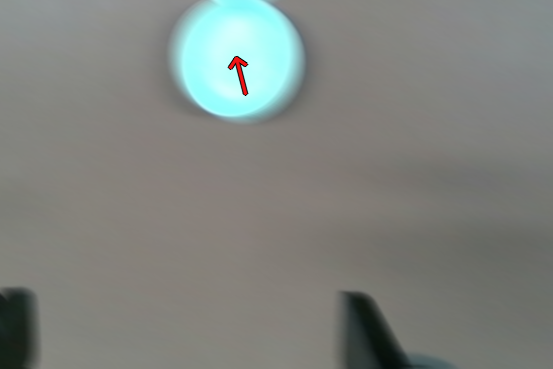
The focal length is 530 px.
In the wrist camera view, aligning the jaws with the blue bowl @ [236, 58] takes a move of 0.024 m to the right and 0.071 m up.
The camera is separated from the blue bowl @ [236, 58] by 0.553 m.
